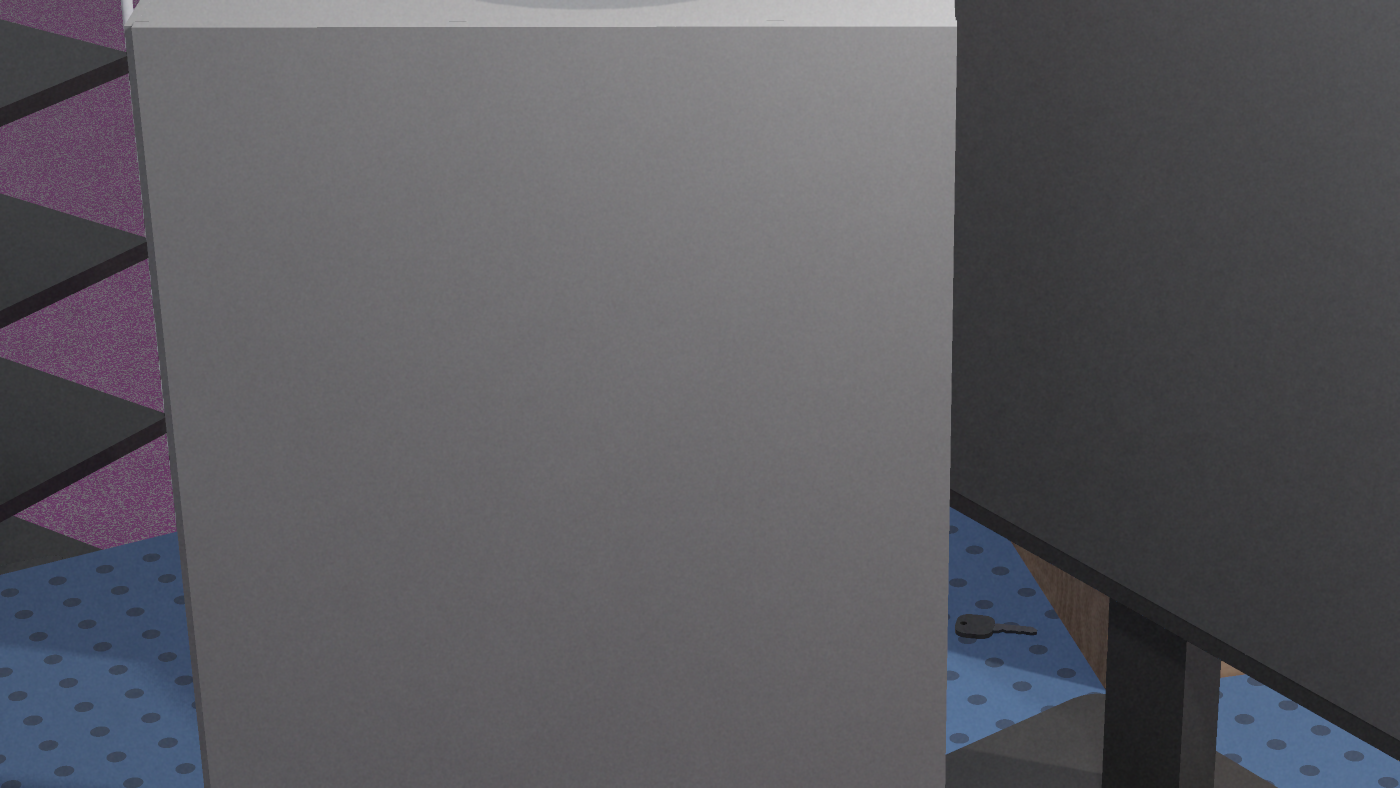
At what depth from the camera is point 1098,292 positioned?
5.047 feet

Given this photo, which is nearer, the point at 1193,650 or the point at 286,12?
the point at 286,12

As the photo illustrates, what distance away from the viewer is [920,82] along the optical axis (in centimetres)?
118.3

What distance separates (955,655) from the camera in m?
1.816

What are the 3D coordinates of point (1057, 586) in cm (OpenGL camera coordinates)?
(20.5, -11.1, -184.8)

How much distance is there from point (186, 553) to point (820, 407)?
0.862 ft

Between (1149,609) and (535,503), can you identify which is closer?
(535,503)

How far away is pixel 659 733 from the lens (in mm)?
1314

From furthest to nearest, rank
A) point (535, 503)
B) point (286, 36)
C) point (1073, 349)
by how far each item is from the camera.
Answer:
point (1073, 349), point (535, 503), point (286, 36)

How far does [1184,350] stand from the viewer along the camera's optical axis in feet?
4.920

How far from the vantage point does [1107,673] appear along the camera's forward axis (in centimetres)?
163.3

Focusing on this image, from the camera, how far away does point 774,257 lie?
3.994ft

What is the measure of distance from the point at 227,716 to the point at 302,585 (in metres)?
0.072

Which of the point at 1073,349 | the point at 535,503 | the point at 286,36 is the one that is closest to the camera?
the point at 286,36

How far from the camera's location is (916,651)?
50.81 inches

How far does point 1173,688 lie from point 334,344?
1.770 feet

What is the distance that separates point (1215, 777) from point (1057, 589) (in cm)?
20.0

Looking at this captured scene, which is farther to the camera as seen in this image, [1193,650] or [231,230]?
[1193,650]

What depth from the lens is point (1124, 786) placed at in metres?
1.648

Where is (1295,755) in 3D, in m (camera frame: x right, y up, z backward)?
(0.318, -0.193, -1.716)

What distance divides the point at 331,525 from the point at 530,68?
212 mm

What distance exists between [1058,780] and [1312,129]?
0.437 m

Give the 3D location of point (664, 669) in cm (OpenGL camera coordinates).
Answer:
(-1.4, -11.1, -130.1)
